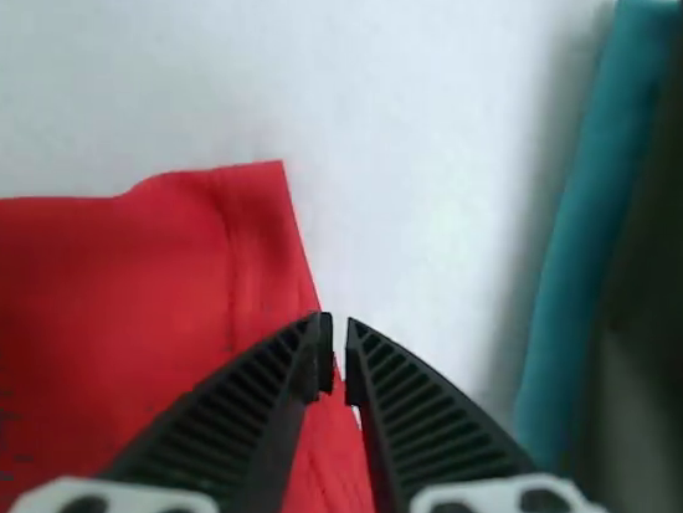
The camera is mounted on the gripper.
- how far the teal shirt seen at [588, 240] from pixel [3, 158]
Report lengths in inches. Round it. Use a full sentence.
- In the real scene, the teal shirt seen at [588, 240] and pixel [3, 158] are separated by 6 inches, point to point.
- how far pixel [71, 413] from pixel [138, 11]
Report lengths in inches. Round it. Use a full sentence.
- In the real scene, pixel [71, 413] and pixel [138, 11] are separated by 4 inches, point to point.
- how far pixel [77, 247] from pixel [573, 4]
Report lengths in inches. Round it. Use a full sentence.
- In the real scene, pixel [77, 247] and pixel [573, 4] are separated by 5 inches, point to point.
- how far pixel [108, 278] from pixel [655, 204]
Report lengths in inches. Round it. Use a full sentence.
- In the real scene, pixel [108, 278] and pixel [655, 204] are separated by 5 inches, point to point.
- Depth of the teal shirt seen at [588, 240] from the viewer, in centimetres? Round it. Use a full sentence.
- In this image, the depth of the teal shirt seen at [588, 240] is roughly 13 centimetres.
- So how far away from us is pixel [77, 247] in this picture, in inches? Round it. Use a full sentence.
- From the lens, pixel [77, 247] is about 6 inches away.
